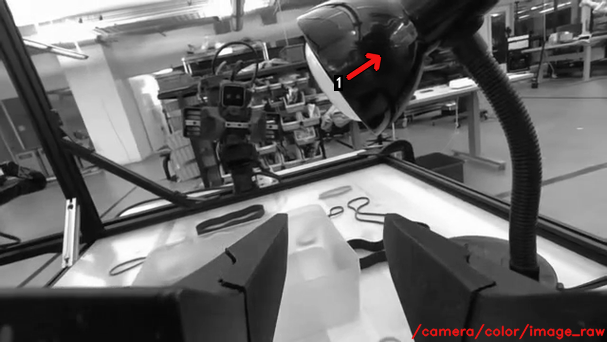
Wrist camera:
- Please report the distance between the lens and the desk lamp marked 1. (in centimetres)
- 24.7cm.
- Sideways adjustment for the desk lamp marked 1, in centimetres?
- Right by 4.9cm.
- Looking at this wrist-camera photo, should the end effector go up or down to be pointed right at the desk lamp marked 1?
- Up.
